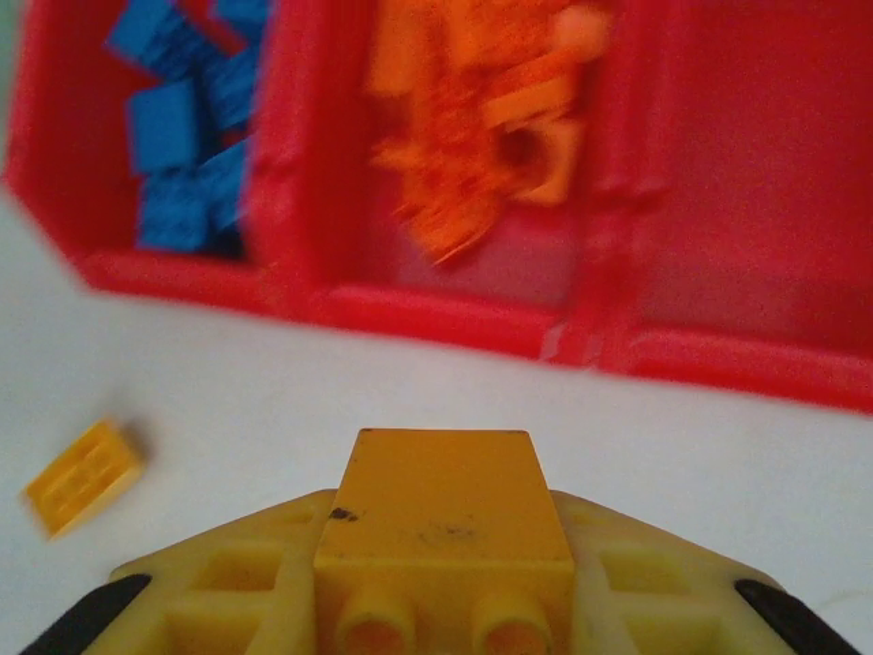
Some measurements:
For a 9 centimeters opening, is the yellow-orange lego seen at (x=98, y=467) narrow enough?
yep
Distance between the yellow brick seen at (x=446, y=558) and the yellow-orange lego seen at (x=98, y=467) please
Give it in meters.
0.271 meters
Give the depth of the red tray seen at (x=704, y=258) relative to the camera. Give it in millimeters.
230 millimeters
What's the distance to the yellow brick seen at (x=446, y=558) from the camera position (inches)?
2.5 inches
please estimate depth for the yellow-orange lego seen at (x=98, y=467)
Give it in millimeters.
269 millimeters
